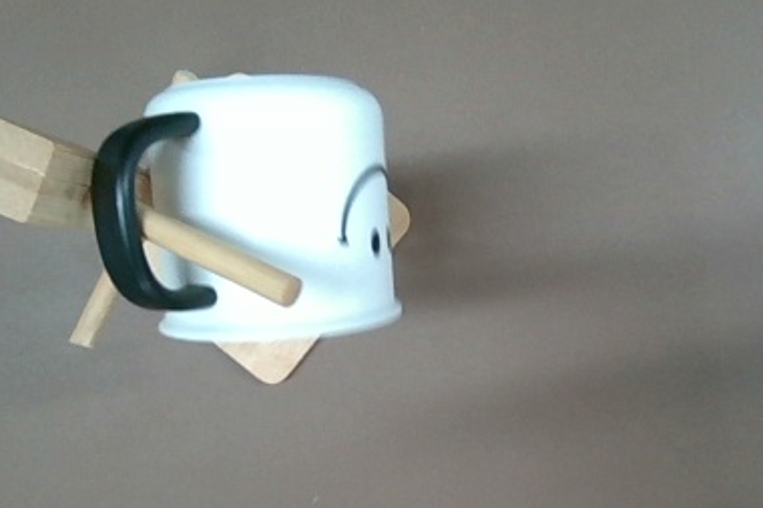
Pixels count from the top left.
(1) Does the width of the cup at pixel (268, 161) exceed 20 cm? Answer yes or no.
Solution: No
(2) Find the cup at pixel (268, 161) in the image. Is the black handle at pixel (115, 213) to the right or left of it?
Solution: Left
